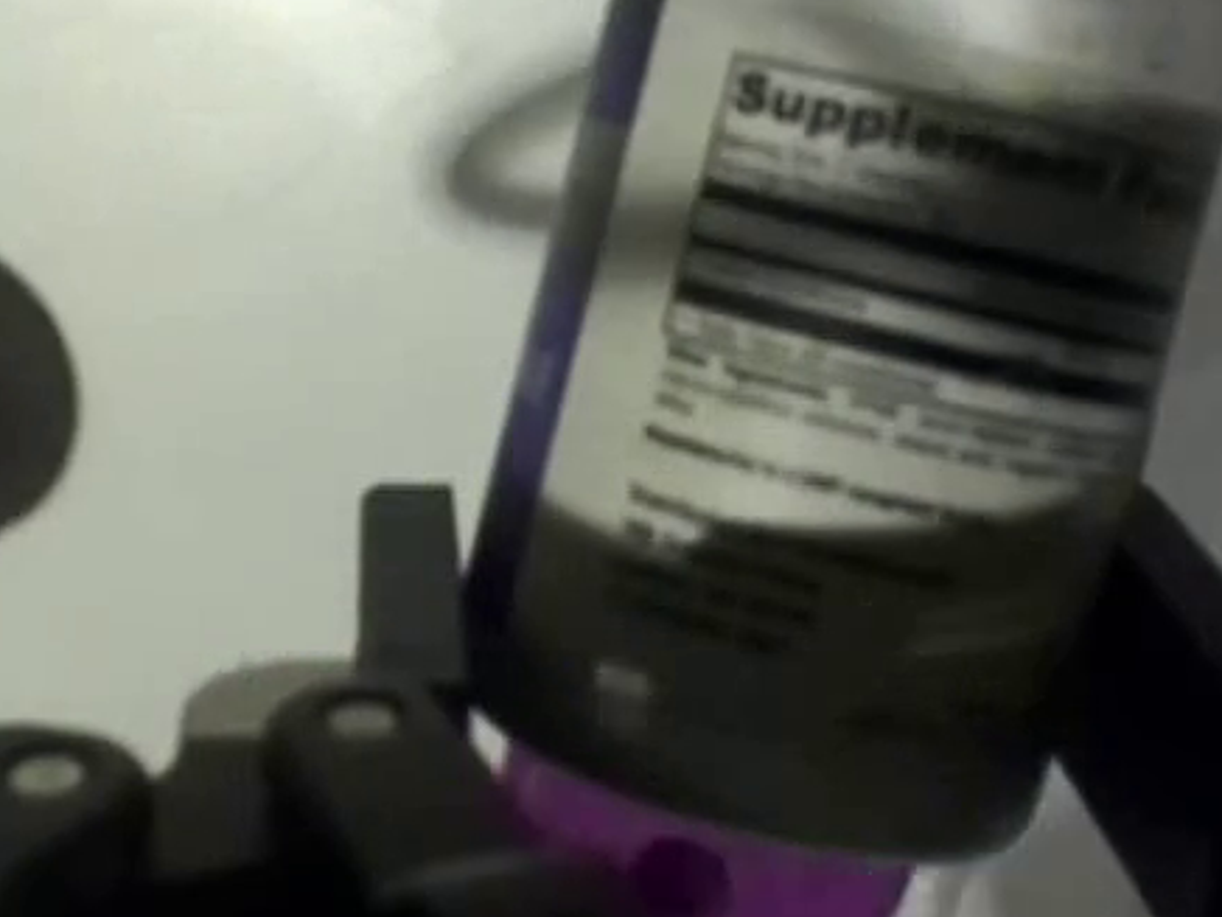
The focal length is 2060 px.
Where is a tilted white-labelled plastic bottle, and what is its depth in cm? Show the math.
Location: (881, 262)
Edges: (572, 153), (1178, 304)
Span in the image = √((1178 − 572)² + (304 − 153)²) = 625 px
Real span ≈ 4.4 cm
Distance = focal length × real span / span in the image = 2060 × 4.4 / 625 = 14.5 cm
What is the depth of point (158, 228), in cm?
27.3
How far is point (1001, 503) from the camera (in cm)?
14.0
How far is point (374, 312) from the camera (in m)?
0.271
